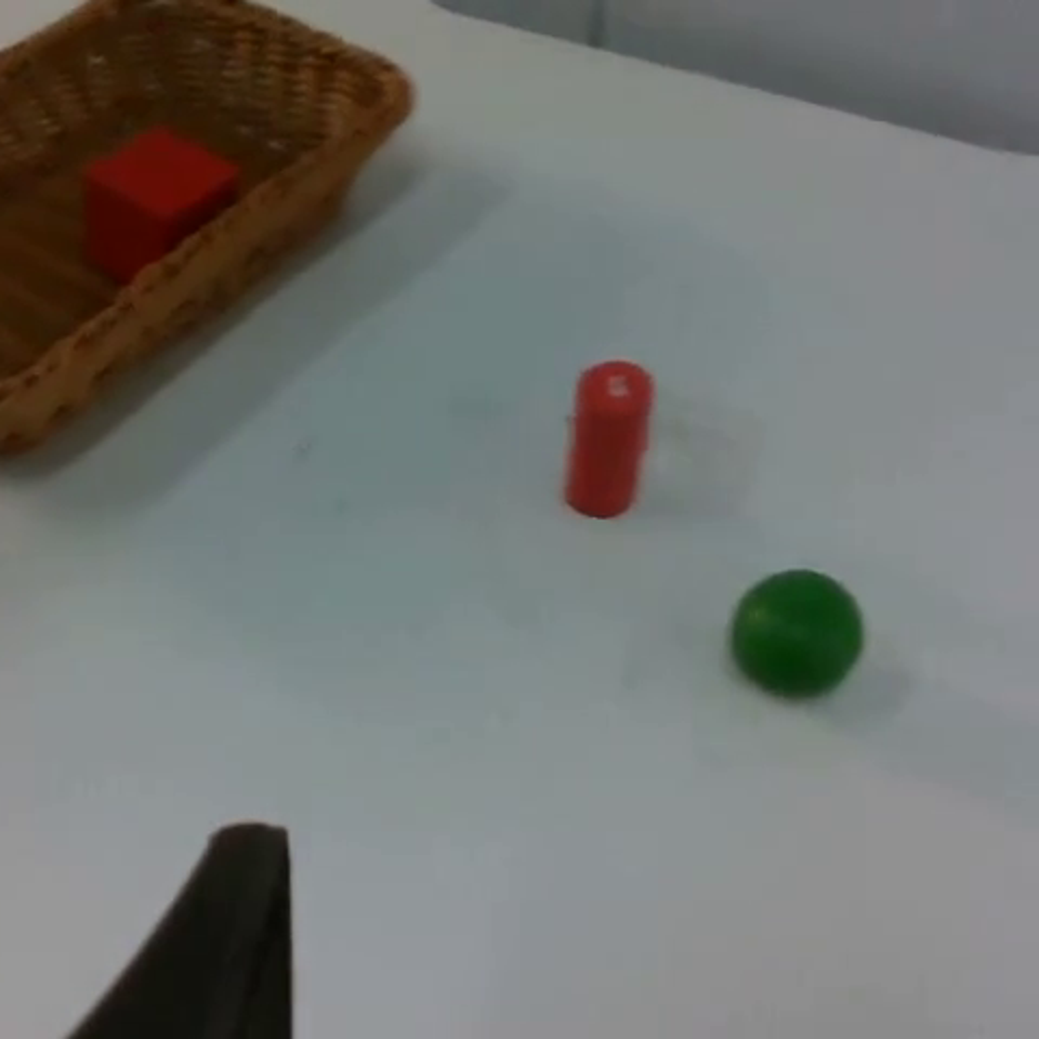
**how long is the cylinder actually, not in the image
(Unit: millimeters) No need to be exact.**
64 mm

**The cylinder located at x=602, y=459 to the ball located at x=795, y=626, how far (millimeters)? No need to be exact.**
98 mm

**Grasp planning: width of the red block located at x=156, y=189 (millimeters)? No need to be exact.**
69 mm

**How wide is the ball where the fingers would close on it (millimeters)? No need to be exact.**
42 mm

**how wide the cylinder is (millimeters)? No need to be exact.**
27 mm

